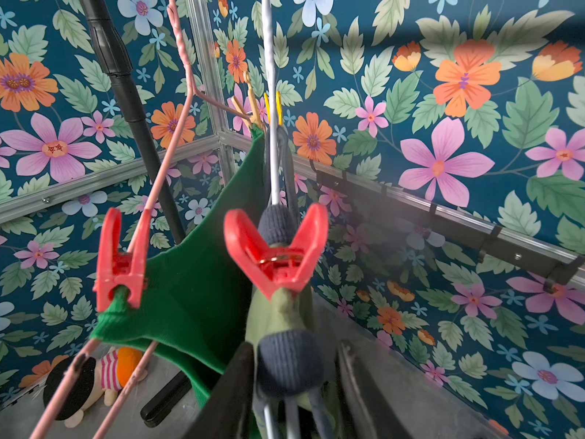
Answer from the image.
### Camera-to-surface at (544, 47) range? I need it in centimeters. A rough figure will do. Use a full sentence.
The distance between the camera and the surface at (544, 47) comes out to 26 centimeters.

### Need depth of the surface at (167, 126) from the camera. I need it in centimeters. A rough figure will do. Use a full sentence.
From the lens, the surface at (167, 126) is about 65 centimeters away.

### How far are the surface at (317, 251) and the surface at (297, 97) from each other? I need it in centimeters. A rough figure will do. Use a full sentence.
distance from the surface at (317, 251) to the surface at (297, 97) is roughly 48 centimeters

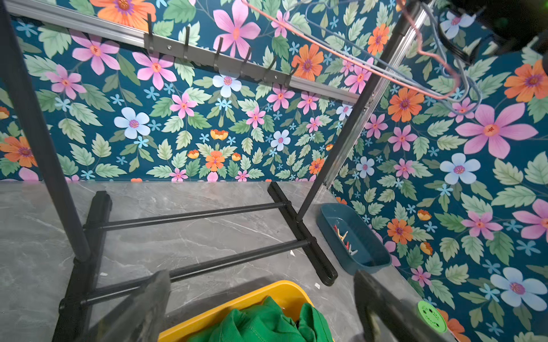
### Camera-to-surface at (488, 154) range? I need it in centimeters. A rough figure will do. Use a full sentence.
The distance between the camera and the surface at (488, 154) comes out to 52 centimeters.

### Need depth of the surface at (41, 39) from the camera. I need it in centimeters. A rough figure will do. Use a full sentence.
From the lens, the surface at (41, 39) is about 40 centimeters away.

### How far are the surface at (293, 239) and the surface at (312, 143) from each other? I need it in centimeters. A rough figure will do. Use a full sentence.
distance from the surface at (293, 239) to the surface at (312, 143) is roughly 41 centimeters

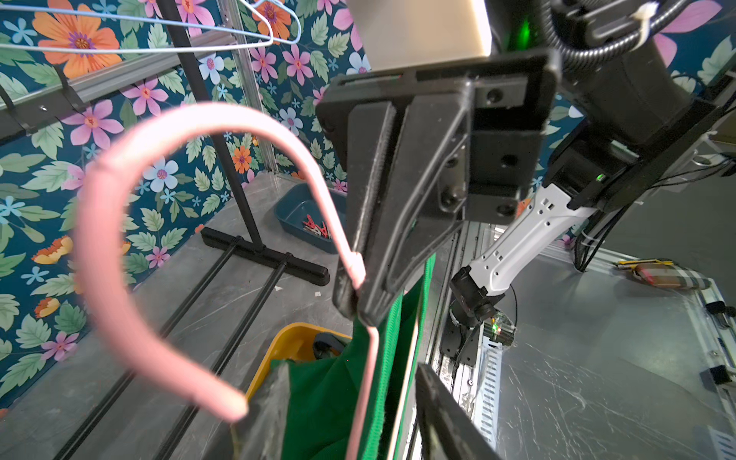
### Camera-to-surface at (393, 225) range? I need it in centimeters. A rough figure will do. Use a full sentence.
The distance between the camera and the surface at (393, 225) comes out to 9 centimeters.

### Need depth of the surface at (397, 346) from the camera. I need it in centimeters. A rough figure will do. Use a full sentence.
From the lens, the surface at (397, 346) is about 13 centimeters away.

### How far are the surface at (393, 225) and the surface at (650, 203) from each other? I need it in centimeters. A rough figure will do. Use a full sentence.
distance from the surface at (393, 225) to the surface at (650, 203) is roughly 80 centimeters

